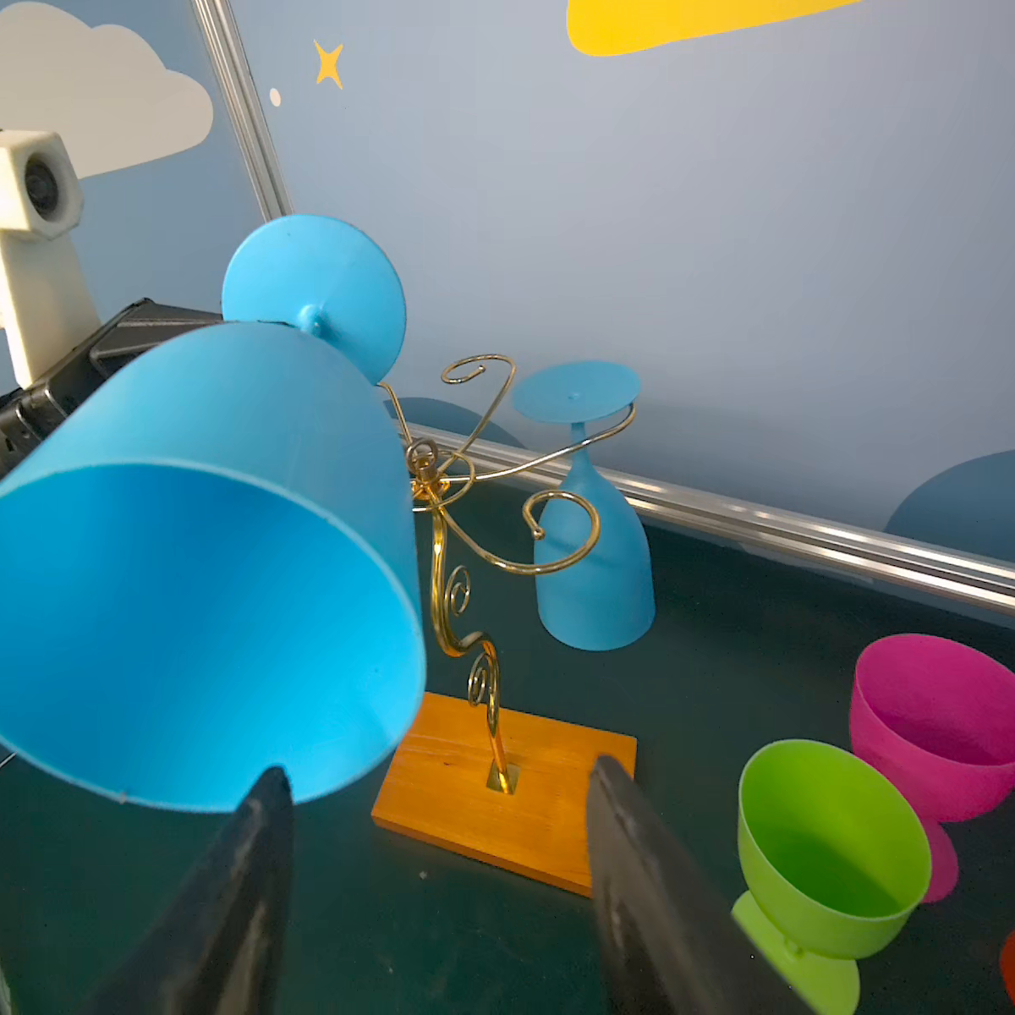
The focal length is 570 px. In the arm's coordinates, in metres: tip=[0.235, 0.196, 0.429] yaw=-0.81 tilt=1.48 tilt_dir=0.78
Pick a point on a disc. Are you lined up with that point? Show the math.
Disc: at (313, 277)
Where the gripper would land, going straight down: below the image
Error right in the image ~ -0.035 m
Error up in the image ~ 0.180 m
Image right, in the arm's axes = (cos(yaw), sin(yaw)) = (cos(-0.81), sin(-0.81)) = (0.689, -0.724)
Image up, in the arm's axes = (-sin(yaw), cos(yaw)) = (0.724, 0.689)
Move = error right * image right + error up * image up = -0.035 * (0.689, -0.724) + 0.180 * (0.724, 0.689) = (0.106, 0.149) m
New position = tip + move = (0.235, 0.196) + (0.106, 0.149) = (0.341, 0.345) m
Length of the move = sqrt(0.106**2 + 0.149**2) = 0.183 m
Lined up (within 0.02 m)? 0.183 >= 0.02, so no
